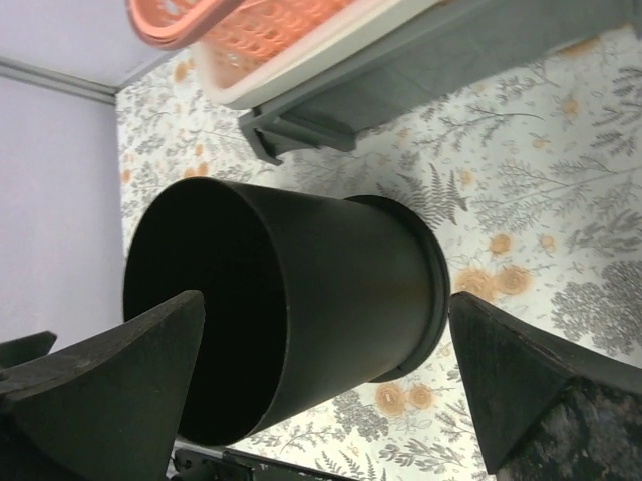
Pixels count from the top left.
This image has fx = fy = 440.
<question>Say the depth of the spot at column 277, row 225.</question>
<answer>12 inches</answer>
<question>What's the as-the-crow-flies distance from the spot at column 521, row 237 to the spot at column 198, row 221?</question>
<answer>13 inches</answer>
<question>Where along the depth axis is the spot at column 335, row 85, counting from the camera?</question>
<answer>15 inches</answer>
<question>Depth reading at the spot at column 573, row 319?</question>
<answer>16 inches</answer>
